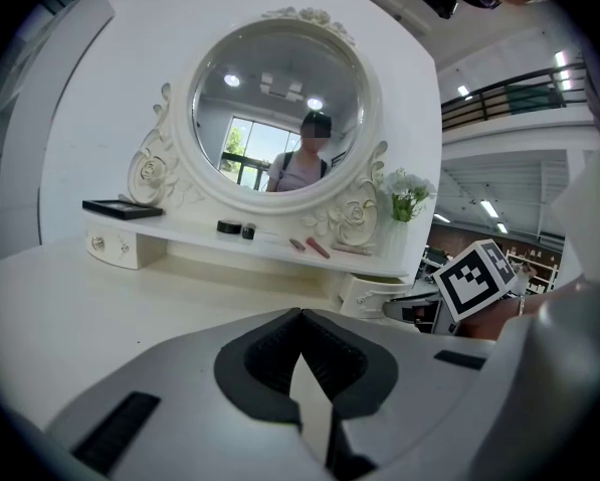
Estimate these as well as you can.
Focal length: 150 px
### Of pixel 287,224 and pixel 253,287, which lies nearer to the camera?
pixel 253,287

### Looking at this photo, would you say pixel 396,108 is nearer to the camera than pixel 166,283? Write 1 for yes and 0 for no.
0

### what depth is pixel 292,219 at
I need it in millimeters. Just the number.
350

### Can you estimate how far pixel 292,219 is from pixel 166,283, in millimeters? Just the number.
285

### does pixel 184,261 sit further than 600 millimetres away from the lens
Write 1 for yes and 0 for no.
0

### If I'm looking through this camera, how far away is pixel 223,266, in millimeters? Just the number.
328

